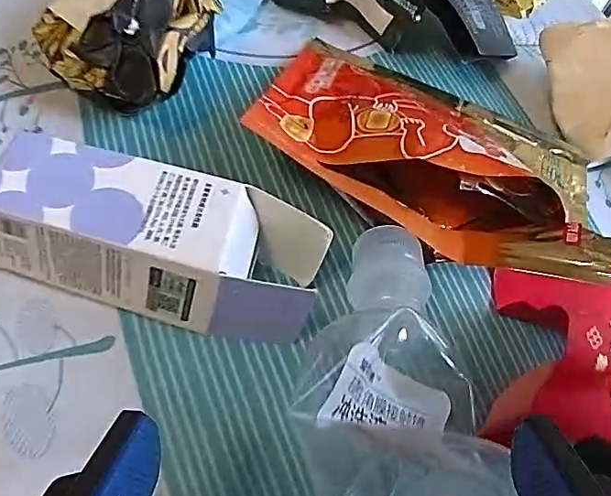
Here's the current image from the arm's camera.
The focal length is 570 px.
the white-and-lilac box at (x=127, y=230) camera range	16.7 centimeters.
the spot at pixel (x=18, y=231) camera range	16.6 centimeters.
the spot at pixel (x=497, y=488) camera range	13.6 centimeters.
